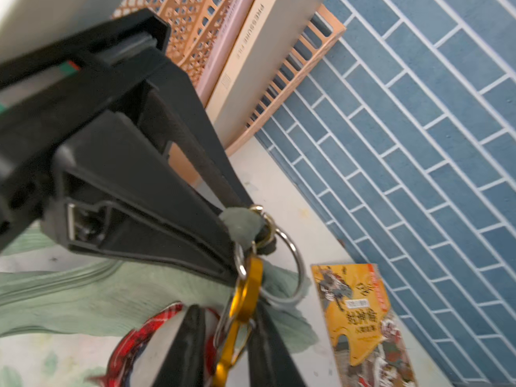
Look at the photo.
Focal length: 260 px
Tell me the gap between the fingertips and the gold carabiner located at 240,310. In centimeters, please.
1.2 centimeters
